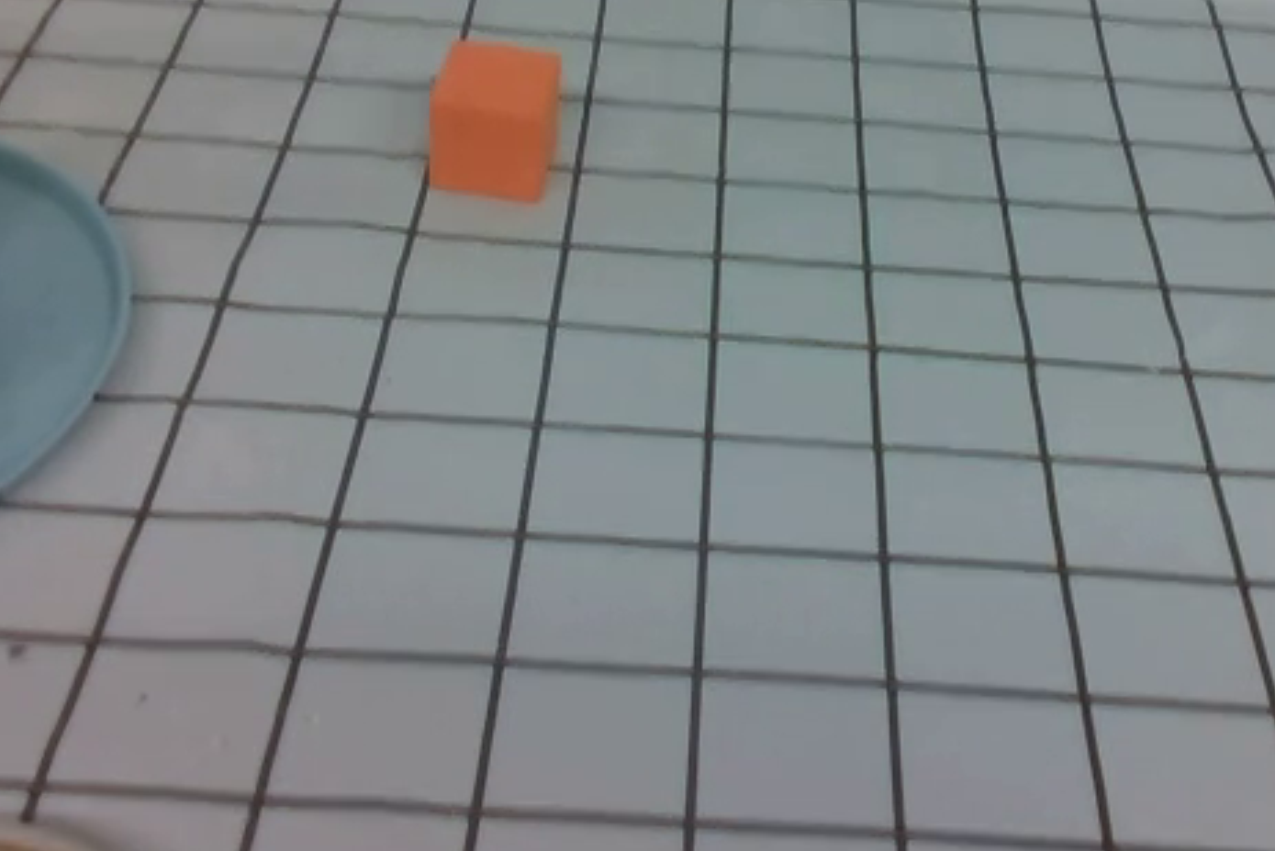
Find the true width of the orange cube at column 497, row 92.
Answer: 3.8 centimeters.
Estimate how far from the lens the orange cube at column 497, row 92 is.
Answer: 52.1 centimeters.
